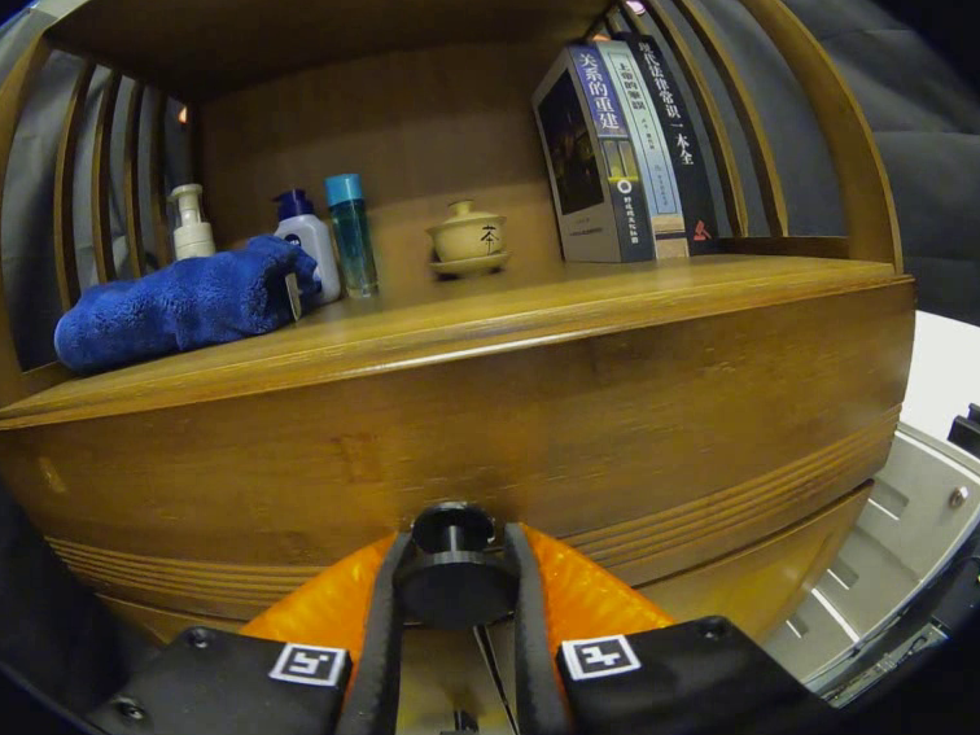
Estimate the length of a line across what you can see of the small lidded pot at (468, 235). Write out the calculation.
Real size ≈ 7.6 cm
Edges: (430, 242), (505, 233)
Apparent size = √((505 - 430)² + (242 - 233)²) = 76 px
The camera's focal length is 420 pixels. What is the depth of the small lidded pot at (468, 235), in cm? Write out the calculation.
Distance from the camera = focal length × real size / apparent size = 420 × 7.6 / 76 = 42.0 cm
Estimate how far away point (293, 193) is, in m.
0.399
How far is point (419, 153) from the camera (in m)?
0.452
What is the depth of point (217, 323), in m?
0.215
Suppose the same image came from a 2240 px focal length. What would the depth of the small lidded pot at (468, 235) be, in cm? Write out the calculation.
Distance from the camera = focal length × real size / apparent size = 2240 × 7.6 / 76 = 224.0 cm
